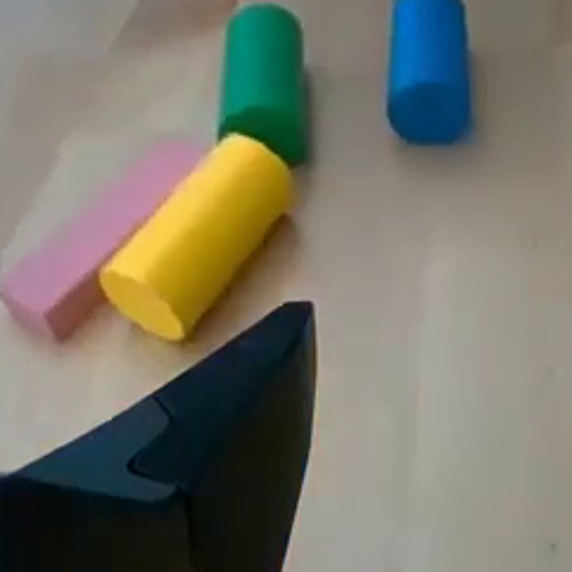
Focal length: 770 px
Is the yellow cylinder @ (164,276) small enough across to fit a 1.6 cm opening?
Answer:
Nope.
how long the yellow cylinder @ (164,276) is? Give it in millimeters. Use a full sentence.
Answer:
The span of the yellow cylinder @ (164,276) along its longest direction is 64 mm.
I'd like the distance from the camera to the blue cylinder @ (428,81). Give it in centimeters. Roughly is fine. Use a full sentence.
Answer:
The z-distance from the camera to the blue cylinder @ (428,81) is 26 cm.
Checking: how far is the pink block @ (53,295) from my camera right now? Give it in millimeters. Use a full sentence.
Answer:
Measured from the camera, the pink block @ (53,295) is 225 mm away.
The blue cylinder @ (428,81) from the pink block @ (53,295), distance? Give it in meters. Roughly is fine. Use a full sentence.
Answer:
The vector from the blue cylinder @ (428,81) to the pink block @ (53,295) has a length of 0.13 m.
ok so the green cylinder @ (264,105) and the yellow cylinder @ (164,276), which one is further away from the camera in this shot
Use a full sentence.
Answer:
Of the green cylinder @ (264,105) and the yellow cylinder @ (164,276), the camera is farther from the green cylinder.
